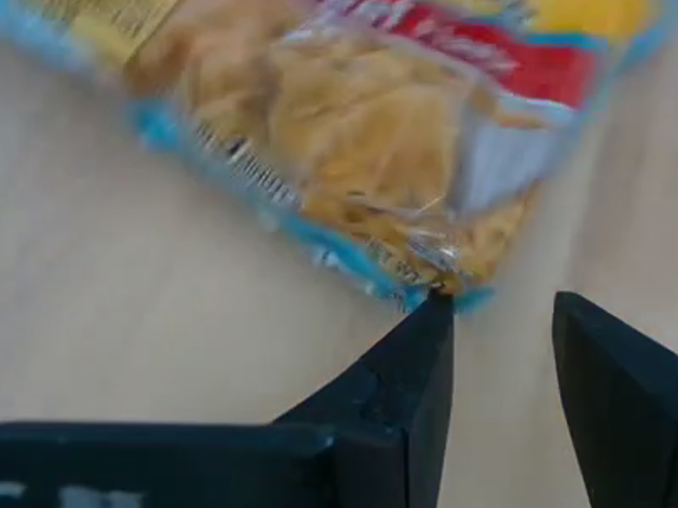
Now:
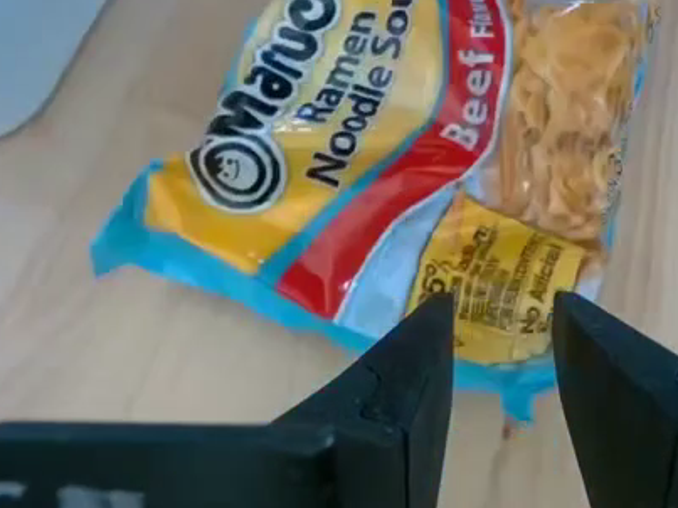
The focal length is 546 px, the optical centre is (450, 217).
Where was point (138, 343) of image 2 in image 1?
[161, 208]
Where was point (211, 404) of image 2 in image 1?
[244, 274]
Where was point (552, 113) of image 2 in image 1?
moved
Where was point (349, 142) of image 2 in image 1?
moved
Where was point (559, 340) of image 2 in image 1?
on the gripper
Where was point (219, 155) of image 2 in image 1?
moved
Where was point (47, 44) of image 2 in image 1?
out of view
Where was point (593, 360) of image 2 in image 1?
on the gripper
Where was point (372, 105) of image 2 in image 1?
moved
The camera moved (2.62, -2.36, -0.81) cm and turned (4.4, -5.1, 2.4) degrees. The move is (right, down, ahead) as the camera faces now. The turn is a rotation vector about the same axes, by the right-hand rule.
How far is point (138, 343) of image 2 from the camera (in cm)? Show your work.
Match in image 1: (161, 208)
Lens distortion: small
Without the rotation = (161, 208) rotated by (-4.4, 5.1, -2.4) degrees = (221, 260)
Parallax in x = 221 - 138 = 83 px
Pixels from centre = 221 - 450 = -229 px
Depth = (focal length * move right - pixels from centre * move ahead) / parallax = (546 * 2.62 - (-229) * (-0.81)) / 83 = (1430.52 - 185.49) / 83 = 1245.03 / 83 = 15.0 cm
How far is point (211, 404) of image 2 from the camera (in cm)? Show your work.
Match in image 1: (244, 274)
Lens distortion: small
Without the rotation = (244, 274) rotated by (-4.4, 5.1, -2.4) degrees = (299, 322)
Parallax in x = 299 - 211 = 88 px
Pixels from centre = 299 - 450 = -151 px
Depth = (focal length * move right - pixels from centre * move ahead) / parallax = (546 * 2.62 - (-151) * (-0.81)) / 88 = (1430.52 - 122.31) / 88 = 1308.21 / 88 = 14.9 cm
